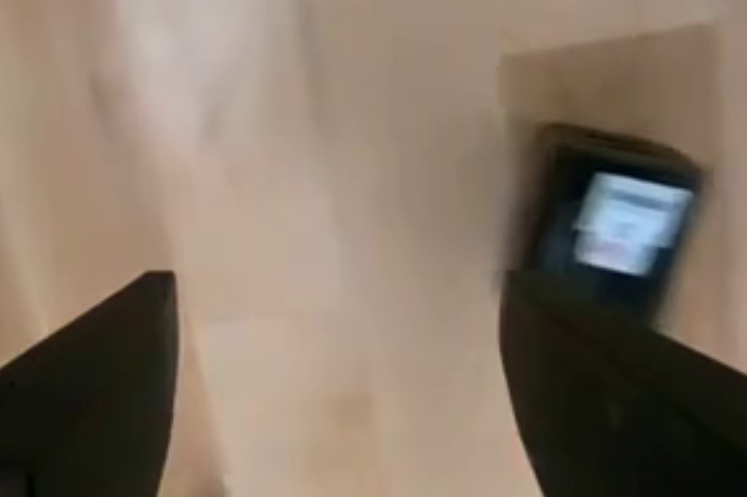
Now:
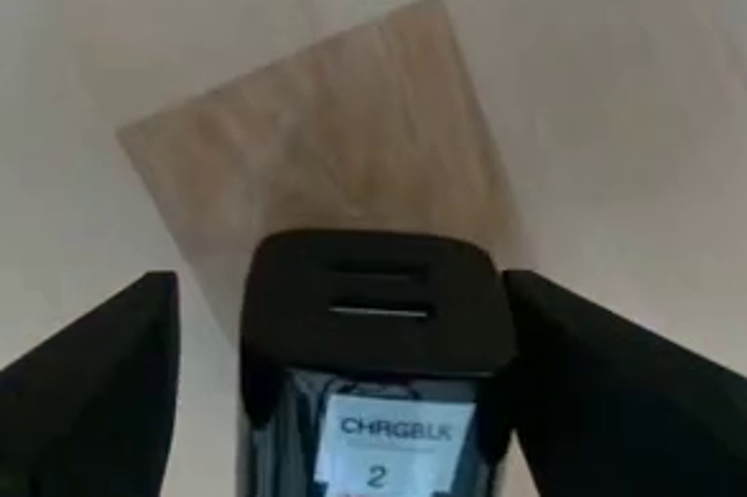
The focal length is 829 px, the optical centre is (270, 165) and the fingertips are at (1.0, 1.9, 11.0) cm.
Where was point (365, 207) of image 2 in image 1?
[638, 130]
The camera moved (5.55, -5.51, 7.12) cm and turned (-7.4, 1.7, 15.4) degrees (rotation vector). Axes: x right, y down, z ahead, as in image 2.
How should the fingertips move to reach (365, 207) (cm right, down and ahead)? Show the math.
Match in image 1: (638, 130)
Lens distortion: small
Corrected for the turn = (638, 130) rotated by (7.4, -1.7, -15.4) degrees = (580, -71)
Shift in y = -71 - 207 = -278 px
Pixels from centre = -71 - 165 = -236 px
Depth = (focal length × move down - pixels from centre × move ahead) / shift = (829 × (-5.51) - (-236) × 7.12) / (-278) = (-4567.79 - (-1680.32)) / (-278) = -2887.47 / (-278) = 10.4 cm
Right of the camera = (x - centre x) × depth / focal length = (365 - 270) × 10.4 / 829 = 1.2 cm
Down from the camera = (y - centre y) × depth / focal length = (207 - 165) × 10.4 / 829 = 0.5 cm
From the fingertips = (right, down, depth) - fingertips = (1.2, 0.5, 10.4) - (1.0, 1.9, 11.0) = (0.2, -1.4, -0.6) cm
Between the fingers? maybe
